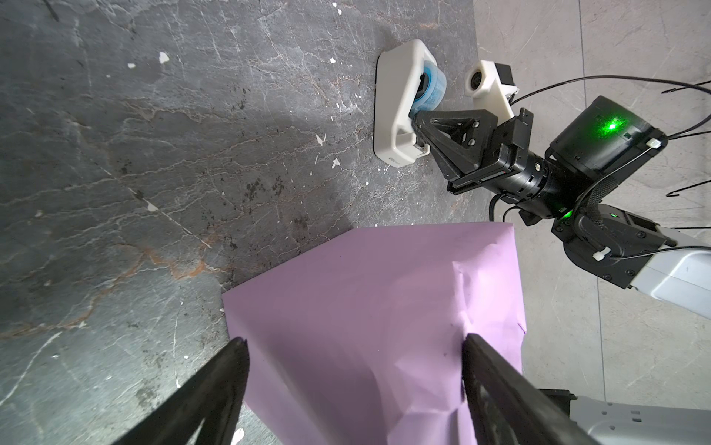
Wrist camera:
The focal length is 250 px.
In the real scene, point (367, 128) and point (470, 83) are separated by 0.155 meters, point to point.
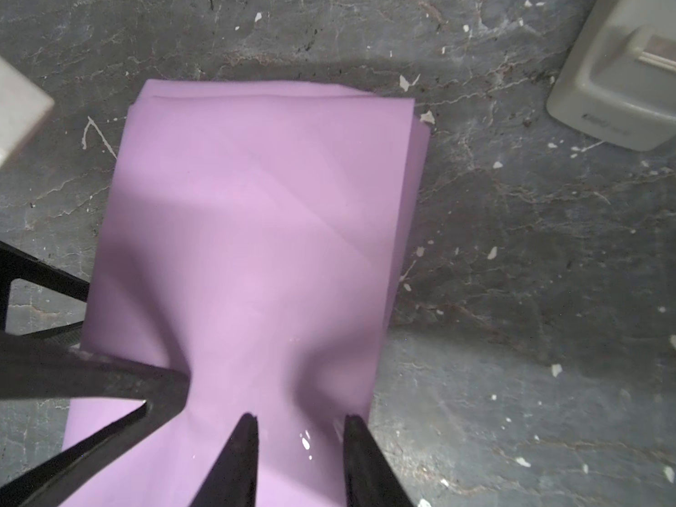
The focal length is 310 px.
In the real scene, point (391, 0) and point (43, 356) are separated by 0.238 meters, point to point.
